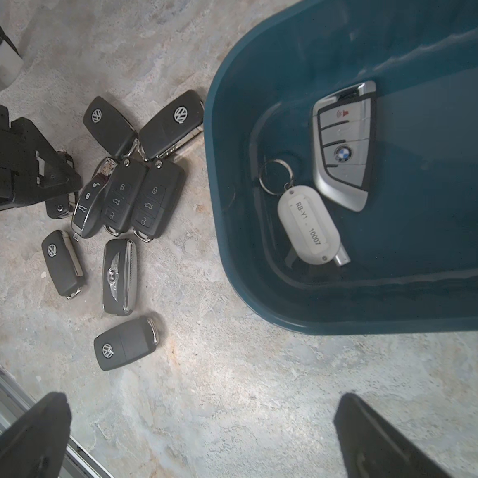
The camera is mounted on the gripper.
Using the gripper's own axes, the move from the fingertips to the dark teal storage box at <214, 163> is 1 centimetre to the right, 5 centimetres up and 11 centimetres forward.
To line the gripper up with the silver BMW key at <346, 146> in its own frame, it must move 6 centimetres up.
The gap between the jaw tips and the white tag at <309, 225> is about 14 centimetres.
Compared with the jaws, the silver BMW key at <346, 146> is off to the right.
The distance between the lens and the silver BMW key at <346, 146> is 19 centimetres.
